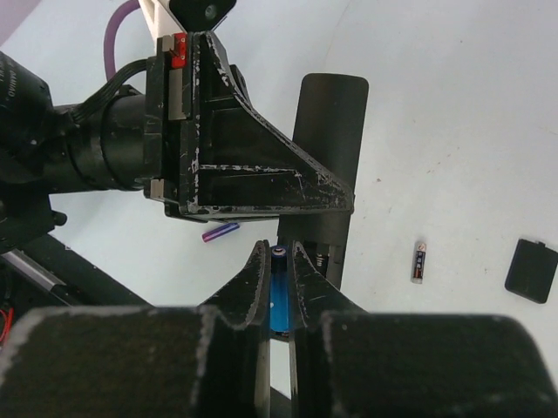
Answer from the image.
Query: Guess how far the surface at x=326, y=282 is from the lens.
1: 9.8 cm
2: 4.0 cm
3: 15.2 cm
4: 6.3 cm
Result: 1
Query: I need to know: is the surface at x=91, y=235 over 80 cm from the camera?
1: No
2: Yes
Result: 1
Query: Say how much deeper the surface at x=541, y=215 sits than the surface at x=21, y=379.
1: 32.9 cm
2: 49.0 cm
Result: 1
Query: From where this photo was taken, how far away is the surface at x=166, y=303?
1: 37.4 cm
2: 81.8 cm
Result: 1
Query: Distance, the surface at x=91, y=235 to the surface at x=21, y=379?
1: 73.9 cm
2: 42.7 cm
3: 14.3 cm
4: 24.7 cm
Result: 2
